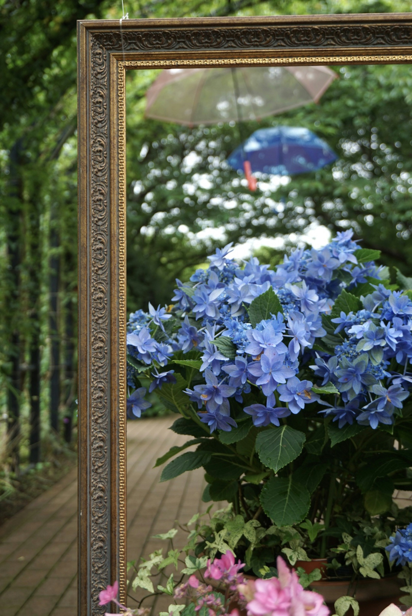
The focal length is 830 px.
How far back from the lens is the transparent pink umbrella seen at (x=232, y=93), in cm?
475.4 cm

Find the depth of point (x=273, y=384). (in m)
1.294 m

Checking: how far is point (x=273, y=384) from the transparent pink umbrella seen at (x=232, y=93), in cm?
371.3 cm

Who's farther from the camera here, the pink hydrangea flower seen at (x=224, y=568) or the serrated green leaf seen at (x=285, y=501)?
the serrated green leaf

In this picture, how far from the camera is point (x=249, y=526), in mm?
1422 mm

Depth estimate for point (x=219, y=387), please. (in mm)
1346 mm

